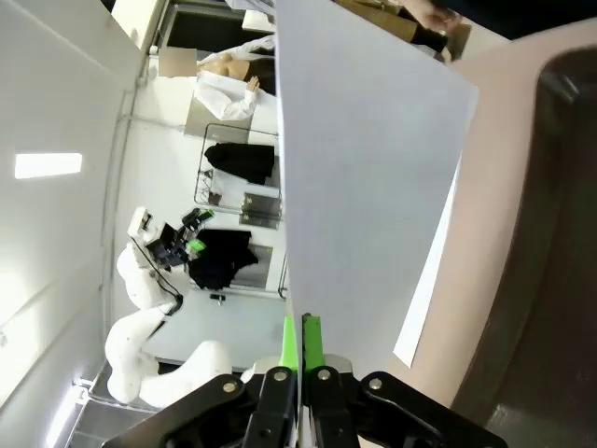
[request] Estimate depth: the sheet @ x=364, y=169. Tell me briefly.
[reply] Close to 14.0 cm.
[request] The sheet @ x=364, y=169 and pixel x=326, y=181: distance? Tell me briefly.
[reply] My estimate is 2.0 cm.
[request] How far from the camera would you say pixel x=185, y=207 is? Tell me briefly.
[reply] The camera is 436.4 cm from pixel x=185, y=207.
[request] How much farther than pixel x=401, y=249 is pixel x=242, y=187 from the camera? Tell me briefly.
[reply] Around 431.4 cm deeper.
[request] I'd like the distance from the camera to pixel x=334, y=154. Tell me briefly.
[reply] 13.0 cm or so.
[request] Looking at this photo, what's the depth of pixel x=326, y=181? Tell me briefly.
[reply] That's 13.1 cm.
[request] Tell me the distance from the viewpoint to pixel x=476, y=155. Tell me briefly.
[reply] That's 30.2 cm.
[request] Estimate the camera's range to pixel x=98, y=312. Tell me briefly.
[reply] Maybe 395.5 cm.
